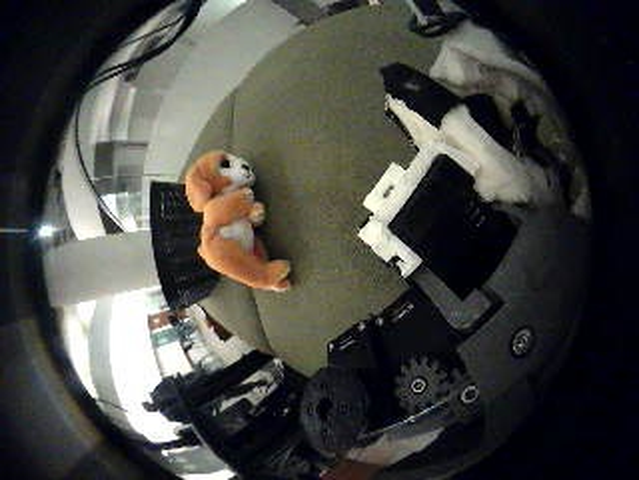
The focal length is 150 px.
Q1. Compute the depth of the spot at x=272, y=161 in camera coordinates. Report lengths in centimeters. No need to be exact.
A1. 19

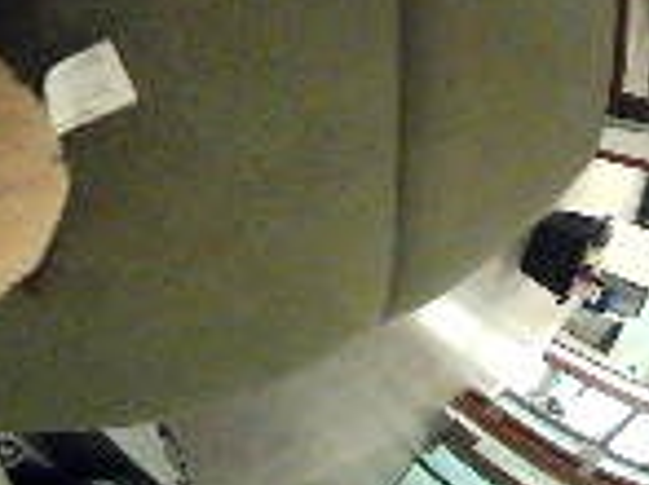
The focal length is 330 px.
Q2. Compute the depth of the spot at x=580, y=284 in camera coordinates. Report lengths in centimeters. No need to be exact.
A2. 155

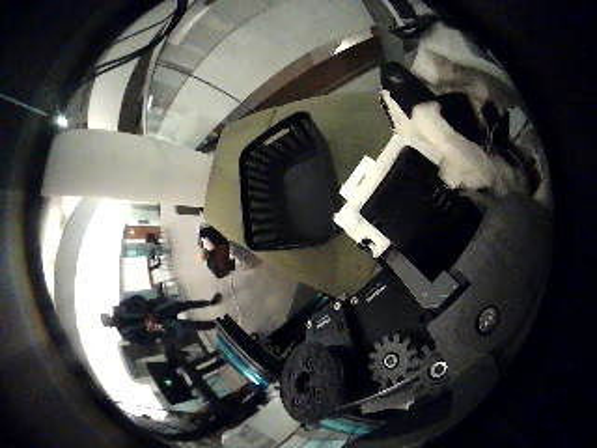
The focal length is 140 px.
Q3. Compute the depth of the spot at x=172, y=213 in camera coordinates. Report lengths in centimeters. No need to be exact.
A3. 373

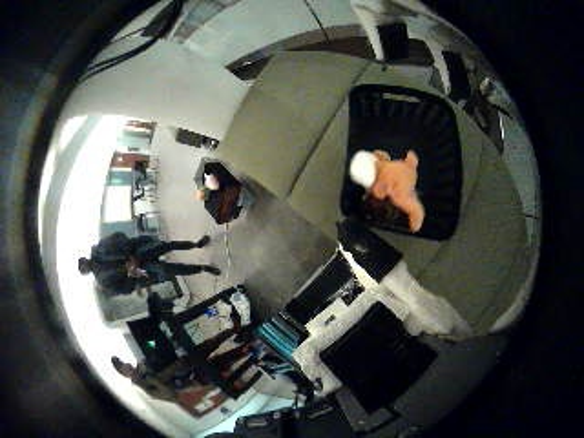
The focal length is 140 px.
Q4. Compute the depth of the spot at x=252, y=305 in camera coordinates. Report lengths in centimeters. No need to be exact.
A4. 140

